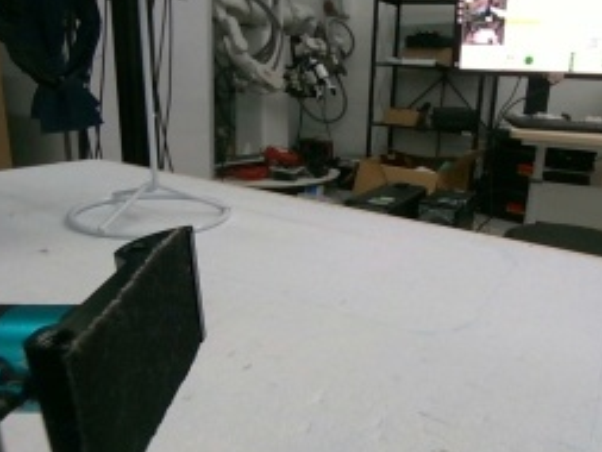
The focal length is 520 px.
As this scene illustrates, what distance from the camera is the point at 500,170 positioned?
269.4cm

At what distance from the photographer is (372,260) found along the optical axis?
0.386m

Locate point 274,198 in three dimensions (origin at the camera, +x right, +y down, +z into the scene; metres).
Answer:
(-0.026, -0.029, 0.562)

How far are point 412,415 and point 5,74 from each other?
2.469 m

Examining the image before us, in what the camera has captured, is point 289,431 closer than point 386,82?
Yes

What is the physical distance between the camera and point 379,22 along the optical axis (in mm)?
3268

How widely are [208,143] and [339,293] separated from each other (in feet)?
7.634

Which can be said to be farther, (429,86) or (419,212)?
(429,86)

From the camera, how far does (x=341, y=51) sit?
3393mm

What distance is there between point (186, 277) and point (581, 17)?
176.6cm

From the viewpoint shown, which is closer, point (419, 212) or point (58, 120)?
point (58, 120)

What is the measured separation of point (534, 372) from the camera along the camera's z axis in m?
0.240

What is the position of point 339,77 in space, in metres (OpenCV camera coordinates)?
(0.258, -0.969, 3.377)

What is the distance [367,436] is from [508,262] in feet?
0.762

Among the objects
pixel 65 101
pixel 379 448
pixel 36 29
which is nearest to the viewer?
pixel 379 448

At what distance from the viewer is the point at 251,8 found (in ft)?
9.592

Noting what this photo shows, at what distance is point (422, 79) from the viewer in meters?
3.242

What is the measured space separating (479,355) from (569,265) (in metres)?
0.174

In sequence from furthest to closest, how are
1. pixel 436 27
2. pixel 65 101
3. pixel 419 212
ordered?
pixel 436 27 > pixel 419 212 > pixel 65 101

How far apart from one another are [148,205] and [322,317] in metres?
0.286

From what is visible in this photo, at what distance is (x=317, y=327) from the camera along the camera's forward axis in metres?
0.285

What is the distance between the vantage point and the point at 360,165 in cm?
283.1

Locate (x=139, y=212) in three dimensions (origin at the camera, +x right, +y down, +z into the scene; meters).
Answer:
(-0.147, -0.012, 0.497)
